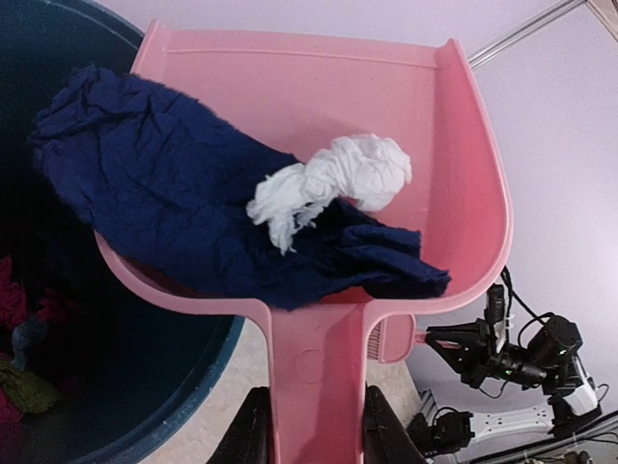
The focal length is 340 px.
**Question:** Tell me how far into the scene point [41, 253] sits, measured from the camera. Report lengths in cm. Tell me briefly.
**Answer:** About 27.2 cm.

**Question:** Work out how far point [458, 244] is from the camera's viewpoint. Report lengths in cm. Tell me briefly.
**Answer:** Looks like 12.4 cm.

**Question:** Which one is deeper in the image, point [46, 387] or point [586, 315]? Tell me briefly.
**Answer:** Point [586, 315], I'd say.

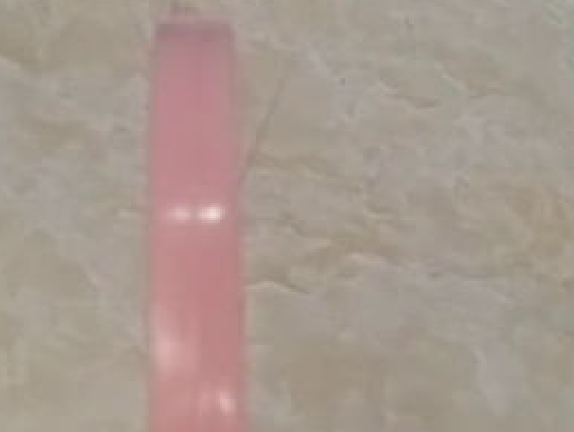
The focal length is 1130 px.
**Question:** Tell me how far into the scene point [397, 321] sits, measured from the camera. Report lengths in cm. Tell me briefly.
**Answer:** About 43.8 cm.

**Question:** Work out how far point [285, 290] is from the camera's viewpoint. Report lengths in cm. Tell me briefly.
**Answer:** Looks like 43.1 cm.

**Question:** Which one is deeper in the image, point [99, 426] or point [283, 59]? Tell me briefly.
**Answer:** Point [283, 59], I'd say.

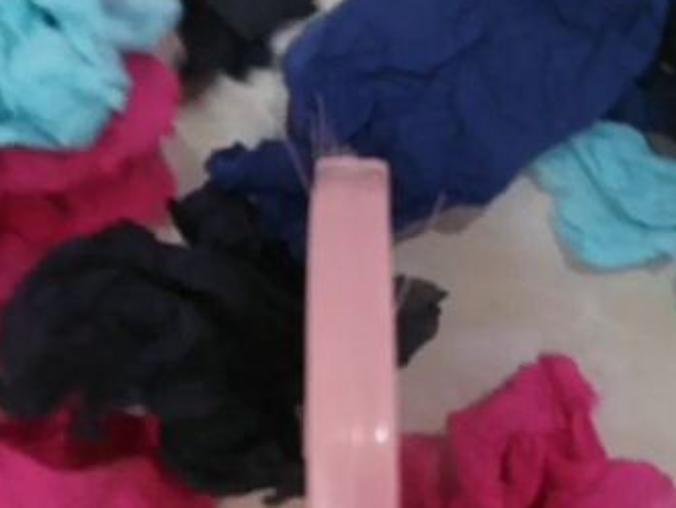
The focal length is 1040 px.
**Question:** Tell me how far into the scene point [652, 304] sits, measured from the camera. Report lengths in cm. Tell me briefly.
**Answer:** About 26.0 cm.

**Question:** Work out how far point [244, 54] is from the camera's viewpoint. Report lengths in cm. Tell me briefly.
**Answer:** Looks like 23.3 cm.

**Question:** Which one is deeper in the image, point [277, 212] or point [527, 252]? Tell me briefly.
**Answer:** Point [527, 252], I'd say.

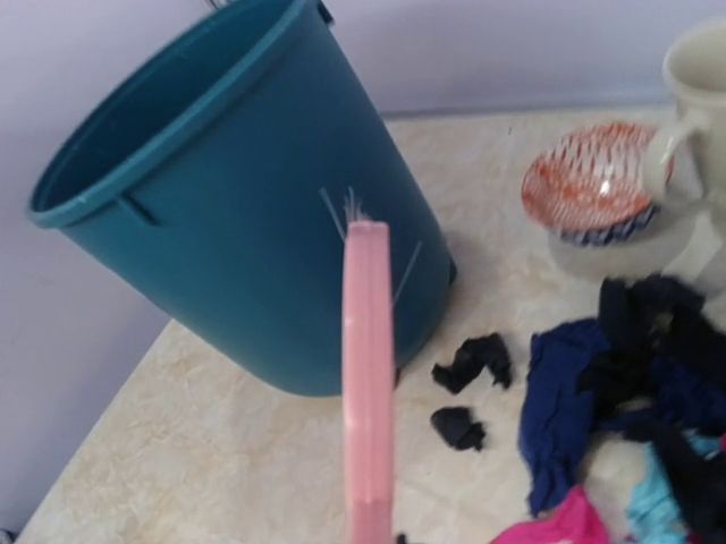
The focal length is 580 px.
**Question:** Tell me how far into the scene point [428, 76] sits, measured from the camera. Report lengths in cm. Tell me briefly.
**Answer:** About 69.4 cm.

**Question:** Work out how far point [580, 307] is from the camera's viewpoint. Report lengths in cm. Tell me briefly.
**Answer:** Looks like 41.1 cm.

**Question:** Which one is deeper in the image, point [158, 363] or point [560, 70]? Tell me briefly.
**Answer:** Point [158, 363], I'd say.

